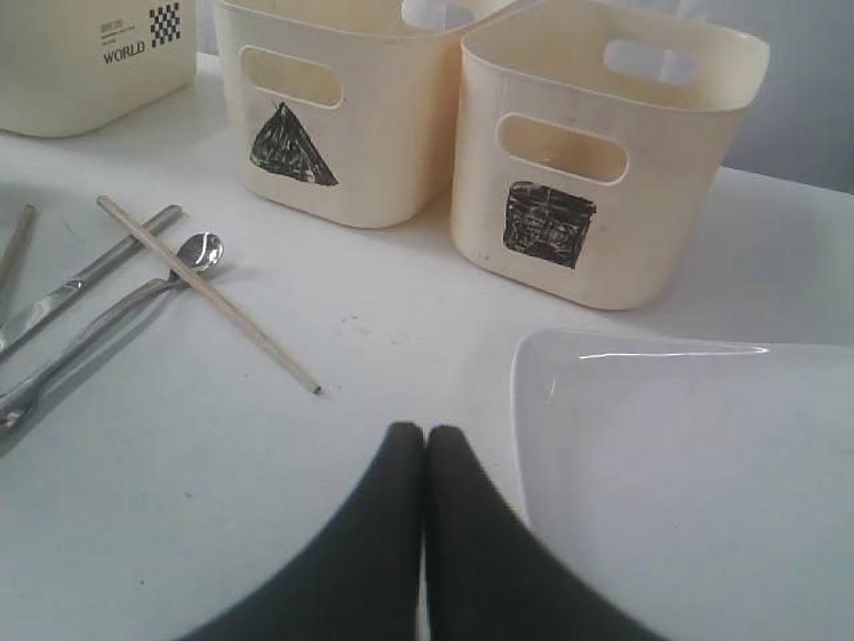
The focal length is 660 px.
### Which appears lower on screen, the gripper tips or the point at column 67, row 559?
the point at column 67, row 559

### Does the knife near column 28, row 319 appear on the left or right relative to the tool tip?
left

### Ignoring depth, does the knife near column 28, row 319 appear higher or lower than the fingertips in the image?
higher

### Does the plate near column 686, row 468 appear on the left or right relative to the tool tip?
right

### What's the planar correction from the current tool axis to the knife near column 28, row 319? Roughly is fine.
left by 22 centimeters / down by 8 centimeters

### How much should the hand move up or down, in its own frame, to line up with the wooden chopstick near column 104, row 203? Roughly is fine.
down by 4 centimeters

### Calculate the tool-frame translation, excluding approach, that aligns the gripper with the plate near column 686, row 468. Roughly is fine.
right by 13 centimeters / down by 13 centimeters

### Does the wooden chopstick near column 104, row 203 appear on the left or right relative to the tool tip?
left

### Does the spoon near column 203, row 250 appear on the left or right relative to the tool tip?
left

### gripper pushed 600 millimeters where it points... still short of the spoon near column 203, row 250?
nope

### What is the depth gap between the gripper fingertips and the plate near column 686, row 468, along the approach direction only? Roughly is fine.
18 centimeters

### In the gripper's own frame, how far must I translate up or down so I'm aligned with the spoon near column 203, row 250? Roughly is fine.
down by 5 centimeters

